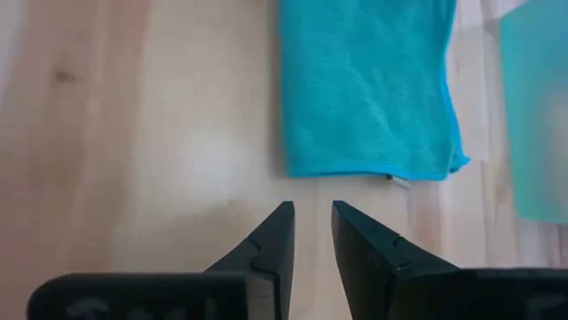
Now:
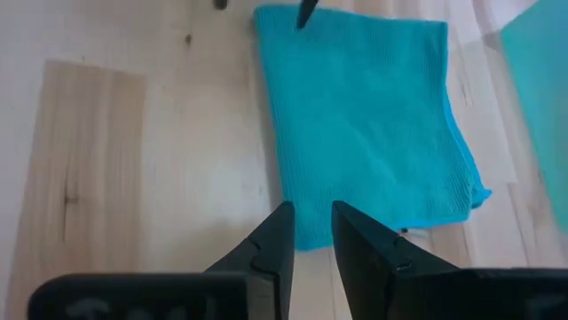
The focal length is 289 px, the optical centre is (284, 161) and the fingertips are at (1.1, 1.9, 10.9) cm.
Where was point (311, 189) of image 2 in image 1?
[313, 125]
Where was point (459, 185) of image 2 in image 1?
[442, 146]
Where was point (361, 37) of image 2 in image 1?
out of view
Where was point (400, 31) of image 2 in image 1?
out of view
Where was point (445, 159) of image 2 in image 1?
[432, 123]
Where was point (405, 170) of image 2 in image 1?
[398, 124]
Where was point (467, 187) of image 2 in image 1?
[449, 148]
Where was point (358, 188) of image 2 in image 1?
[355, 134]
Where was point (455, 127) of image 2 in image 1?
[447, 94]
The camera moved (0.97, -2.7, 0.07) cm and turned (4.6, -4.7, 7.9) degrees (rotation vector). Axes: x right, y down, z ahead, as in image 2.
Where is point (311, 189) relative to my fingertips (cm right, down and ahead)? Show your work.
Same point in image 1: (313, 125)
Lens distortion: small
Without the rotation = (313, 125) rotated by (-4.6, 4.7, -7.9) degrees = (333, 143)
Disparity in y = 143 - 189 = -46 px
Pixels from centre = 143 - 161 = -18 px
Depth = (focal length * move down - pixels from centre * move ahead) / disparity = (289 * (-2.7) - (-18) * 0.07) / (-46) = (-780.3 - (-1.26)) / (-46) = -779.04 / (-46) = 16.9 cm
Right of the camera = (x - centre x) * depth / focal length = (311 - 284) * 16.9 / 289 = 1.6 cm
Down from the camera = (y - centre y) * depth / focal length = (189 - 161) * 16.9 / 289 = 1.6 cm
Offset = (right, down, depth) - fingertips = (1.6, 1.6, 16.9) - (1.1, 1.9, 10.9) = (0.5, -0.3, 6.0) cm
Is that point where the fingertips would close? no
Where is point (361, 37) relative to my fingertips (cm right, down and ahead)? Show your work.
Same point in image 1: out of view, so can't triangulate
Depth by eye ≈ 21.0 cm
Right of the camera = (x - centre x) * depth / focal length = (361 - 284) * 21.0 / 289 = 5.6 cm
Down from the camera = (y - centre y) * depth / focal length = (37 - 161) * 21.0 / 289 = -9.0 cm
Offset = (right, down, depth) - fingertips = (5.6, -9.0, 21.0) - (1.1, 1.9, 10.9) = (4.5, -10.9, 10.1) cm
Is that point where the fingertips would close? no
